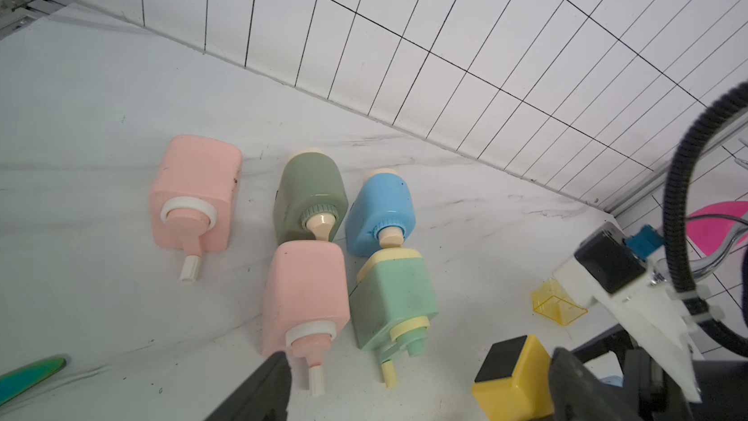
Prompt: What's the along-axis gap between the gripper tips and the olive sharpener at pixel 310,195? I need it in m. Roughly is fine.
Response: Close to 0.18 m.

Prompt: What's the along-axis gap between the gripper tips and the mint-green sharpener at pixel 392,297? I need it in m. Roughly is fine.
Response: Close to 0.12 m.

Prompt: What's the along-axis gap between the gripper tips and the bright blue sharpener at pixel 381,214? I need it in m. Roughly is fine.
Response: Close to 0.20 m.

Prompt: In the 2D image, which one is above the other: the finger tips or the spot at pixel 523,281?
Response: In the 2D image, the spot at pixel 523,281 is above the finger tips.

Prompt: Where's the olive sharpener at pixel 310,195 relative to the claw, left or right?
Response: Easy: left.

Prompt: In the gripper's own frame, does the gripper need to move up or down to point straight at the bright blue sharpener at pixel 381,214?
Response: Shift down.

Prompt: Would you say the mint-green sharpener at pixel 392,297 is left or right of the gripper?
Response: Left, I think.

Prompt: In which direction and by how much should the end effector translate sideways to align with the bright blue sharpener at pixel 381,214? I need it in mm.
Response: 25 mm to the left.

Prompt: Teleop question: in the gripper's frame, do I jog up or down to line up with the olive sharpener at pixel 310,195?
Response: It's down.

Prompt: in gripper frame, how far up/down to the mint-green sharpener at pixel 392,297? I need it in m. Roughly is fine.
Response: It's 0.10 m down in the gripper's frame.

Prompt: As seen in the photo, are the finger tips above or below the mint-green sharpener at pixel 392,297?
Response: The finger tips appear below the mint-green sharpener at pixel 392,297 in the photo.

